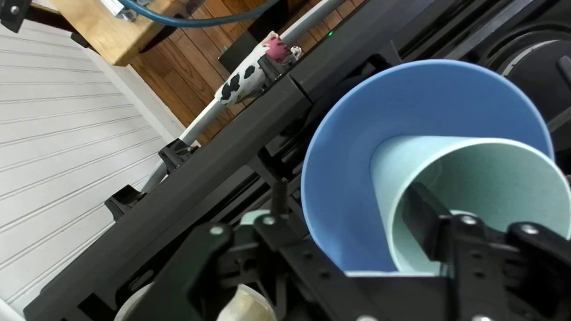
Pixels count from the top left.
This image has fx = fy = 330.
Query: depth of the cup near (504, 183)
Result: about 19.6 cm
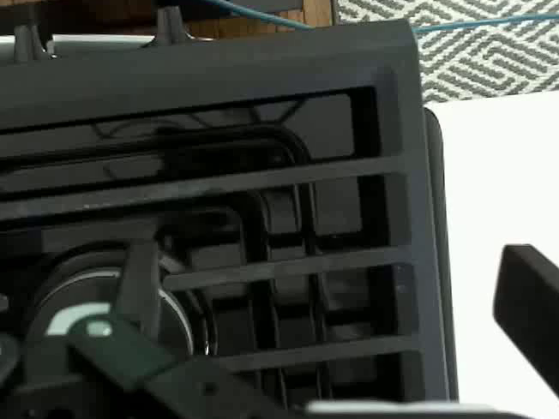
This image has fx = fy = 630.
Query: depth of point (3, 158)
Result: about 35.7 cm
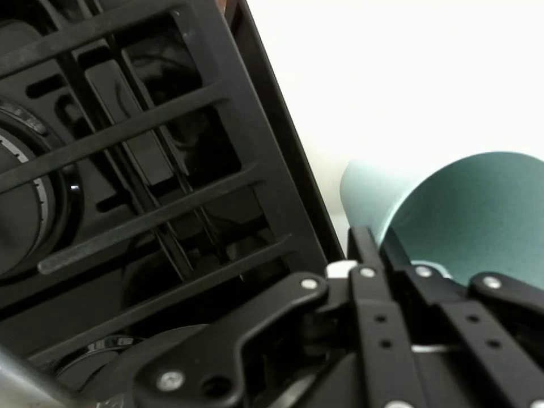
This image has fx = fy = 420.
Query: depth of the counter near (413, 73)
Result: about 28.9 cm
